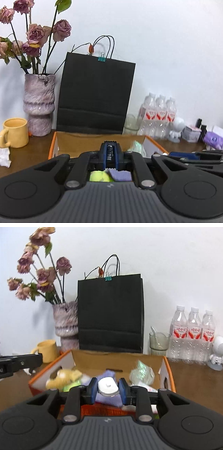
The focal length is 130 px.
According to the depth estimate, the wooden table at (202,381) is 33.5cm from the camera.
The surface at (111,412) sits 19.7cm from the camera.
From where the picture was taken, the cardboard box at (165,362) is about 34.7cm away.
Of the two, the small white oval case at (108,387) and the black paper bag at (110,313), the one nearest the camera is the small white oval case.
